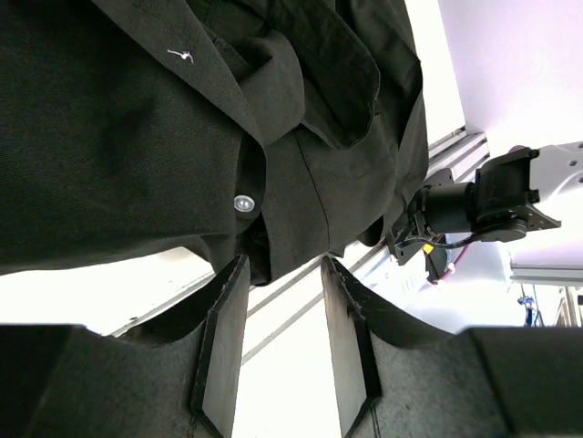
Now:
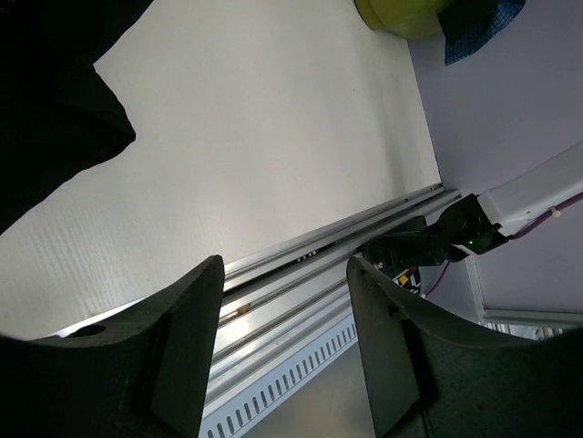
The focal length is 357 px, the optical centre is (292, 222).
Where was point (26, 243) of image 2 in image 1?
out of view
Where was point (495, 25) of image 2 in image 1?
out of view
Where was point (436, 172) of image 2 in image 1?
[461, 114]
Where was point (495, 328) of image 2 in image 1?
[520, 288]
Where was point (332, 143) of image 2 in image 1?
hidden
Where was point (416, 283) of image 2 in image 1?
[443, 251]
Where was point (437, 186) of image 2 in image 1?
[459, 130]
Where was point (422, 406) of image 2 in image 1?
on the gripper
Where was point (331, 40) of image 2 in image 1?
out of view
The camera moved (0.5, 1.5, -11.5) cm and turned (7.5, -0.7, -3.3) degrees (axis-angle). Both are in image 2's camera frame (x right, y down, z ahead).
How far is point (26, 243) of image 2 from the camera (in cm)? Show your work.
In image 1: out of view, so can't triangulate
Depth by eye: about 25.4 cm
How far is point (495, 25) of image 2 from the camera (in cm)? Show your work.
In image 1: out of view, so can't triangulate
Depth by eye: about 61.6 cm
